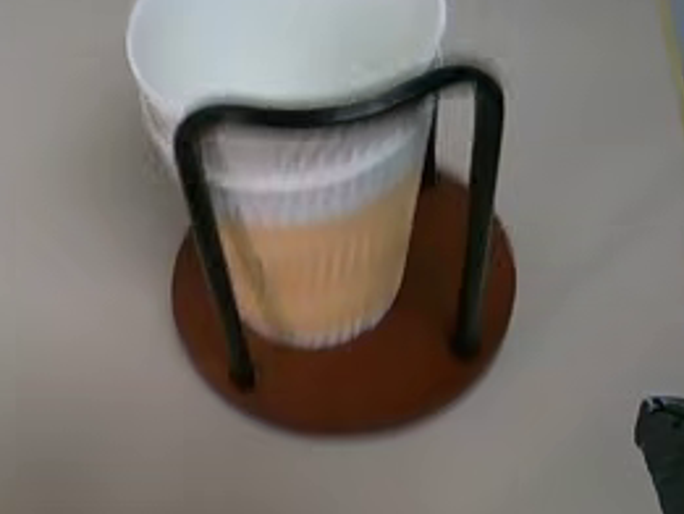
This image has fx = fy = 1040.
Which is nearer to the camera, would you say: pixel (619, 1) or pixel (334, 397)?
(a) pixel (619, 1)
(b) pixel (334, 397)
b

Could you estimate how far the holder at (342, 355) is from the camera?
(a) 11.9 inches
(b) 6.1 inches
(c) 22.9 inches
a

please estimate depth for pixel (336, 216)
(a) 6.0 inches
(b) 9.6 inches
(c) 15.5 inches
b

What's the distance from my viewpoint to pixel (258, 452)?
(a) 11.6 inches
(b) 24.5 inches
a

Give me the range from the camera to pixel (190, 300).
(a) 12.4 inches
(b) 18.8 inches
a

